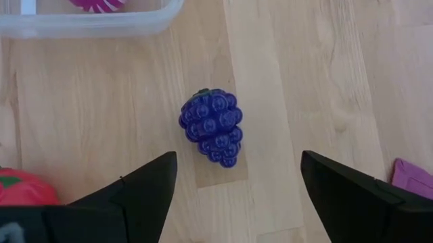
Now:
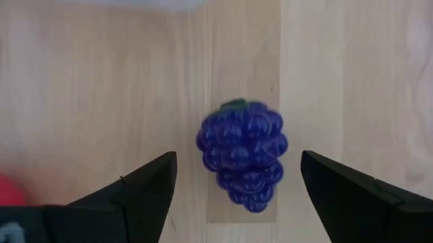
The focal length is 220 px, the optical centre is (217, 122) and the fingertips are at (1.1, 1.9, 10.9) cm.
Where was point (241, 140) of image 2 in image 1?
[209, 114]
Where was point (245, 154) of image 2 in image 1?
[213, 123]
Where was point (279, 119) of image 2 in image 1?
[234, 98]
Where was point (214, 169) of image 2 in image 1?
[195, 139]
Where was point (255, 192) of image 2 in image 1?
[225, 149]
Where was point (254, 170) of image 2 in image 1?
[221, 134]
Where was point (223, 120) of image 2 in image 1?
[195, 103]
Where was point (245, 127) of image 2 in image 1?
[210, 105]
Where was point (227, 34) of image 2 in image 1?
[190, 46]
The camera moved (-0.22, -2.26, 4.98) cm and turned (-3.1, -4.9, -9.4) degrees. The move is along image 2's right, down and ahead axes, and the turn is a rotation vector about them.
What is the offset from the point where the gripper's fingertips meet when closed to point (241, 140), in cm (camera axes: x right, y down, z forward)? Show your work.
Match in image 1: (209, 114)
Lens distortion: small
Corrected for the turn = (209, 114) rotated by (3.1, 4.9, 9.4) degrees = (230, 102)
Disparity in y = 102 - 140 = -38 px
Pixels from centre = 102 - 122 = -20 px
Depth = (focal length · move down - pixels from centre · move ahead) / disparity = (220 · (-2.26) - (-20) · 4.98) / (-38) = (-497.2 - (-99.6)) / (-38) = -397.6 / (-38) = 10.5 cm
Right of the camera = (x - centre x) · depth / focal length = (241 - 217) · 10.5 / 220 = 1.1 cm
Down from the camera = (y - centre y) · depth / focal length = (140 - 122) · 10.5 / 220 = 0.9 cm
From the fingertips = (right, down, depth) - fingertips = (1.1, 0.9, 10.5) - (1.1, 1.9, 10.9) = (0.0, -1.0, -0.4) cm
Between the fingers? maybe
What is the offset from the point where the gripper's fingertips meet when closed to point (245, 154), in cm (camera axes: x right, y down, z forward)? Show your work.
Match in image 1: (213, 123)
Lens distortion: small
Corrected for the turn = (213, 123) rotated by (3.1, 4.9, 9.4) degrees = (233, 112)
Disparity in y = 112 - 154 = -42 px
Pixels from centre = 112 - 122 = -10 px
Depth = (focal length · move down - pixels from centre · move ahead) / disparity = (220 · (-2.26) - (-10) · 4.98) / (-42) = (-497.2 - (-49.8)) / (-42) = -447.4 / (-42) = 10.7 cm
Right of the camera = (x - centre x) · depth / focal length = (245 - 217) · 10.7 / 220 = 1.4 cm
Down from the camera = (y - centre y) · depth / focal length = (154 - 122) · 10.7 / 220 = 1.6 cm
From the fingertips = (right, down, depth) - fingertips = (1.4, 1.6, 10.7) - (1.1, 1.9, 10.9) = (0.3, -0.3, -0.2) cm
Between the fingers? yes
